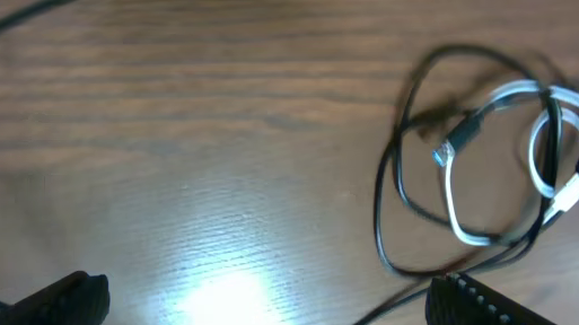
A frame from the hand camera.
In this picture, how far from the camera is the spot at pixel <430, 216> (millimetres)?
Roughly 293 mm.
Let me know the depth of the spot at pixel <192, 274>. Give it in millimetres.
Maybe 249 mm.
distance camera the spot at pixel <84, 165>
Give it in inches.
8.7 in from the camera.
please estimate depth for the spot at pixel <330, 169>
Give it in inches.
10.4 in.
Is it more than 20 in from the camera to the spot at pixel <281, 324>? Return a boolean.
false
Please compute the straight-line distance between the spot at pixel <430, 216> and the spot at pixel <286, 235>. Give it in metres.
Close to 0.117 m.
